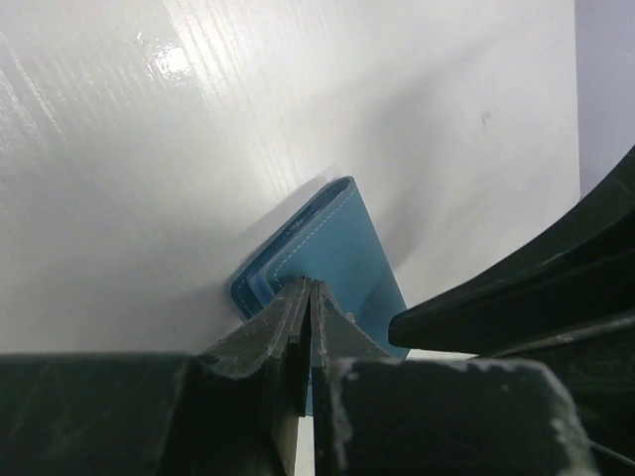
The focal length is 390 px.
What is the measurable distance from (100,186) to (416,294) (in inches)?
8.00

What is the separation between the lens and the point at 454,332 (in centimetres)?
15.7

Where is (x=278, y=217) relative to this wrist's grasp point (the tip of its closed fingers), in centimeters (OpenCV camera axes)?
(-1.3, -2.7, 2.3)

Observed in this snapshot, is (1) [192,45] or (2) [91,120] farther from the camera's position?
(1) [192,45]

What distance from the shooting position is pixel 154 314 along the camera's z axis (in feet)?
0.453

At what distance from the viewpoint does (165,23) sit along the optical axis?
0.435 feet

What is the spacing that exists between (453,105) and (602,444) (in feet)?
0.730

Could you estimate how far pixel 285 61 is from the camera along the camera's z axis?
0.168 metres

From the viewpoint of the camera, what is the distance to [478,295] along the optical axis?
0.476 feet

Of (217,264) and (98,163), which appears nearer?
(98,163)

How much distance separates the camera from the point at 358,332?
3.59 inches

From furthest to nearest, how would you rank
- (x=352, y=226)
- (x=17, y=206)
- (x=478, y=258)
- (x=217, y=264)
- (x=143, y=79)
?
(x=478, y=258)
(x=352, y=226)
(x=217, y=264)
(x=143, y=79)
(x=17, y=206)

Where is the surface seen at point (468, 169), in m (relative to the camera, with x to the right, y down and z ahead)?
(0.118, -0.056, 0.301)

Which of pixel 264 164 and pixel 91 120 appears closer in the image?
pixel 91 120

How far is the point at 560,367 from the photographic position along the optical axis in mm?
116

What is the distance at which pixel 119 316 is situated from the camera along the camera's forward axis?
0.130 metres

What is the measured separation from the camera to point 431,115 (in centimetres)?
25.4

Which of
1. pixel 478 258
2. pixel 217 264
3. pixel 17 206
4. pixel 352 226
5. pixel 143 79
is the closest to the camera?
pixel 17 206

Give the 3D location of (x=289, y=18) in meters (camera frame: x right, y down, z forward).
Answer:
(-0.012, -0.097, 0.168)

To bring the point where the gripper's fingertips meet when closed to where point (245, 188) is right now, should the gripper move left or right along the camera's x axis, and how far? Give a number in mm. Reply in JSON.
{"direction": "left", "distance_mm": 25}

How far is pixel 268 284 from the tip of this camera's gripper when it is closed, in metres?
0.014

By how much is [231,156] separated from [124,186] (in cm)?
4.3

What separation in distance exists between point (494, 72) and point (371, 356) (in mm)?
321

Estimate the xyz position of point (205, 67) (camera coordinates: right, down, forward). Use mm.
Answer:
(-41, -64, 144)

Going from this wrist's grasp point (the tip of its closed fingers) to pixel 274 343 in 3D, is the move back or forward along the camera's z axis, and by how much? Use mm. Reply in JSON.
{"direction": "back", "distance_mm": 66}

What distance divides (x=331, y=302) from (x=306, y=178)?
8.5 cm
